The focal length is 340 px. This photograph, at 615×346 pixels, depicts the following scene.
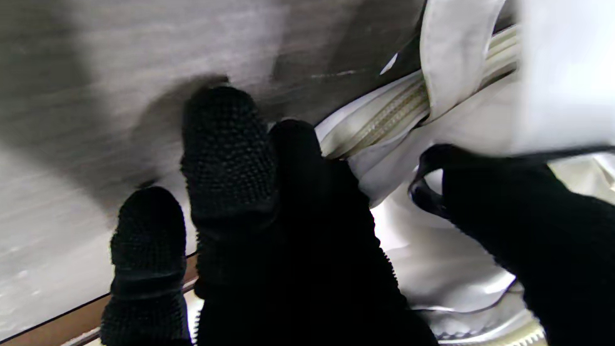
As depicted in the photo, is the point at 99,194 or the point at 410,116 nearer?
the point at 99,194

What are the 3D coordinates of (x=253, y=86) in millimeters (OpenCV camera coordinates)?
(-12, -18, 72)

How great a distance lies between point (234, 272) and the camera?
0.220 feet

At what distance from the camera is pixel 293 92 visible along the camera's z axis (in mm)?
85

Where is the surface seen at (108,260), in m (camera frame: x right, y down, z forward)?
(-0.082, 0.036, 0.136)

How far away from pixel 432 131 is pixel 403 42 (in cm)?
3.5

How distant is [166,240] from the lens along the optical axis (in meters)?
0.08

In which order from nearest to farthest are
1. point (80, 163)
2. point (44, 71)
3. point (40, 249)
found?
point (44, 71), point (80, 163), point (40, 249)

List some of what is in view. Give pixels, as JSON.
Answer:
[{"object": "thin dark cord", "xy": [422, 183]}]

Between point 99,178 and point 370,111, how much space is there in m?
0.08

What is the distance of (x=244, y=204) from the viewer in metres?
0.06

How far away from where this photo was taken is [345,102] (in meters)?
0.11

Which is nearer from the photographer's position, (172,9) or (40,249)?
(172,9)

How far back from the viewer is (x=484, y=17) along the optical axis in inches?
3.65

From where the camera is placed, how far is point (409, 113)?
11.2 cm

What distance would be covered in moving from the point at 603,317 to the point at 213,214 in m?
0.07

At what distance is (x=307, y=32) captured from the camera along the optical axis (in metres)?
0.07
